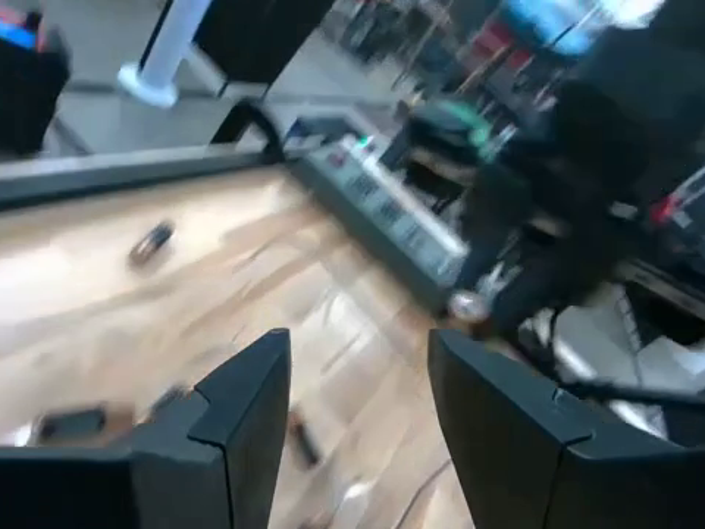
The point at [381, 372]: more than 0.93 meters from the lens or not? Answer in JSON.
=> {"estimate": false}
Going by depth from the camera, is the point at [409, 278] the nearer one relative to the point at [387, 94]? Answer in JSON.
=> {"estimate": true}
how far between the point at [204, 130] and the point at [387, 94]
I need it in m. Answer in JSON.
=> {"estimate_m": 3.38}
